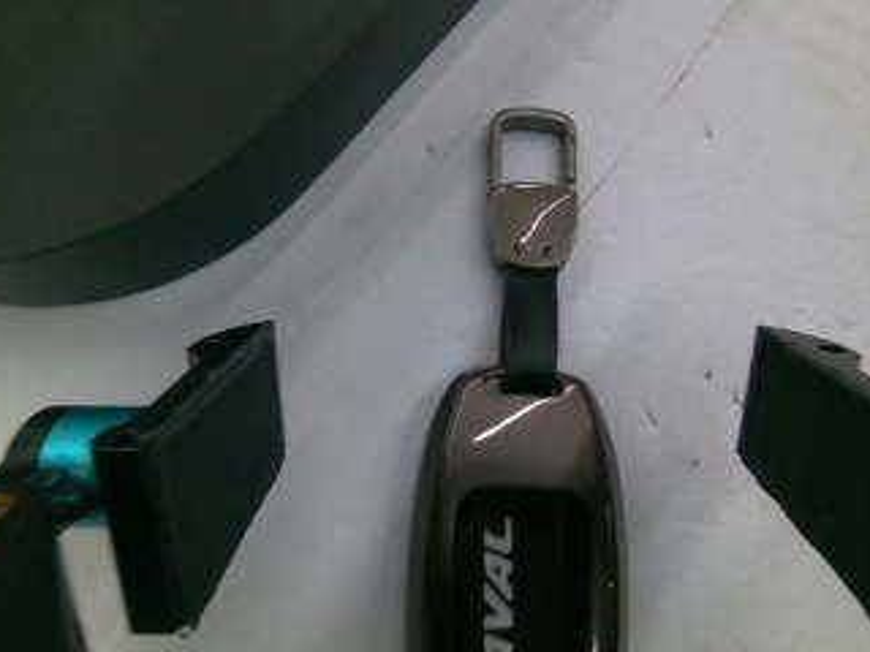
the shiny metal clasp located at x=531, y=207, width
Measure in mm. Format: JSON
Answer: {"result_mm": 20}
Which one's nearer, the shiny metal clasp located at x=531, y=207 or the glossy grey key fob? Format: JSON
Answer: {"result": "glossy grey key fob"}
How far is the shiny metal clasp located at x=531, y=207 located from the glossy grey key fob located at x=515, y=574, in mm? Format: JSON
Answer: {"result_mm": 79}
